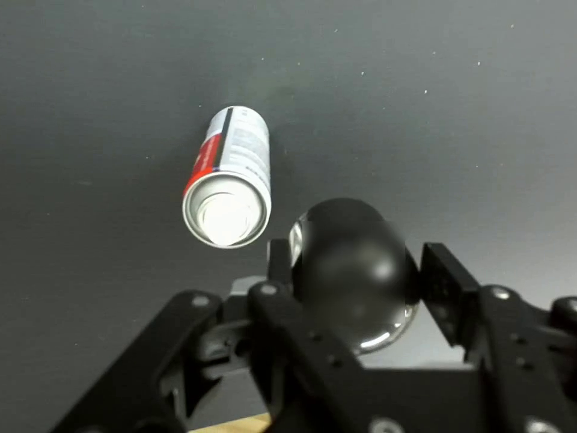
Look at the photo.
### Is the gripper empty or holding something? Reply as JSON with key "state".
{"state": "holding something"}

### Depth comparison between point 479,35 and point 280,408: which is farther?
point 479,35

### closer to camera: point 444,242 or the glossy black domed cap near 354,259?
the glossy black domed cap near 354,259

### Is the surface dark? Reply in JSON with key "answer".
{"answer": "yes"}

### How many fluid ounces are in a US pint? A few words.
16 fluid ounces

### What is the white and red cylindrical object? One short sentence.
It is a metal can with a printed label.

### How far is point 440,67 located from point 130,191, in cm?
29.3 centimeters

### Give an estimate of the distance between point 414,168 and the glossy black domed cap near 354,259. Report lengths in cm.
27.3 centimeters

